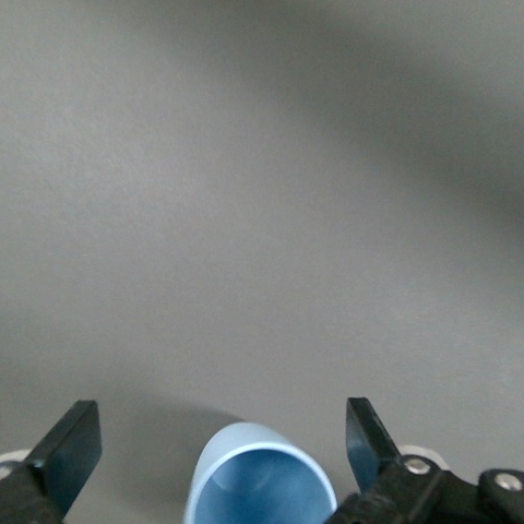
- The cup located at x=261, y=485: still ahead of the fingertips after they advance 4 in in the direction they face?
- Yes
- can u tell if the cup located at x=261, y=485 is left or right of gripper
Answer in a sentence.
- Horizontally, the cup located at x=261, y=485 is offset from the gripper to the right.
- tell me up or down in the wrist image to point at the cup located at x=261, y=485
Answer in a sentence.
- In this camera frame, the fingers aim at the cup located at x=261, y=485 once they move down.
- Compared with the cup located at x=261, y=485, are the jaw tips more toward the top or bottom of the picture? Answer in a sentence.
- The jaw tips are nearer the top of the picture than the cup located at x=261, y=485.
